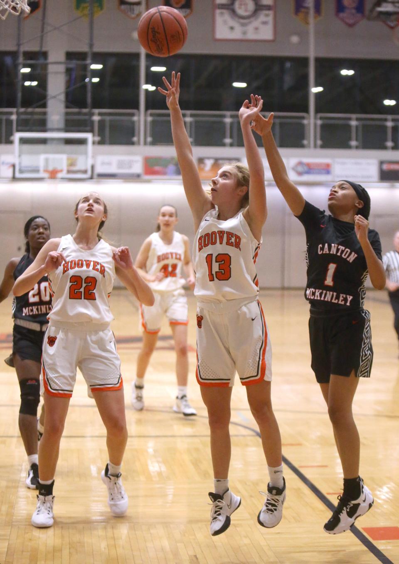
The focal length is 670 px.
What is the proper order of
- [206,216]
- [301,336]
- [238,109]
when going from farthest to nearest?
[238,109] → [301,336] → [206,216]

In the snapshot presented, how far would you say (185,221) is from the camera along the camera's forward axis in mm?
23469

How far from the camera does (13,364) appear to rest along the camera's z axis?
4.64 meters

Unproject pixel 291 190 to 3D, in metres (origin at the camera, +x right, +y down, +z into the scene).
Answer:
(0.48, -0.48, 3.53)

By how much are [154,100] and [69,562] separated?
828 inches

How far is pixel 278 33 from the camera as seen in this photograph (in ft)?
75.5

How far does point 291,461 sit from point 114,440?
1.65 meters

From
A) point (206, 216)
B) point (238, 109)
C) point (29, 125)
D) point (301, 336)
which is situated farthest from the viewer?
point (238, 109)

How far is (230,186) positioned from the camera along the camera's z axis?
11.5ft

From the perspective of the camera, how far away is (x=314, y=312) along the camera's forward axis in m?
3.62

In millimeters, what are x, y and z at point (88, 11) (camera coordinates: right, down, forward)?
(-3391, -8290, 20516)

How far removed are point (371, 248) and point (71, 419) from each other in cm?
369

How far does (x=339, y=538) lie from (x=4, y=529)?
181 cm

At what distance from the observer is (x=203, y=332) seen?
3.42 m

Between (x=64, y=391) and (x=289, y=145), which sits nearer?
(x=64, y=391)

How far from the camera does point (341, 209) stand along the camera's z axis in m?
3.65

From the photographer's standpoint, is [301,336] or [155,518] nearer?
[155,518]

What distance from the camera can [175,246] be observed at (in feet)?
22.7

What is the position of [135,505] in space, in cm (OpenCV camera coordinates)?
(-39, 135, 405)

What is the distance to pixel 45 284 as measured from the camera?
14.9 ft

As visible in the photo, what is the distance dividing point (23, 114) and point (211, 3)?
301 inches

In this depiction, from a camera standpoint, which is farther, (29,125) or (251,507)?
(29,125)

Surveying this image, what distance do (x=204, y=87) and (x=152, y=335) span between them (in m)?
17.7
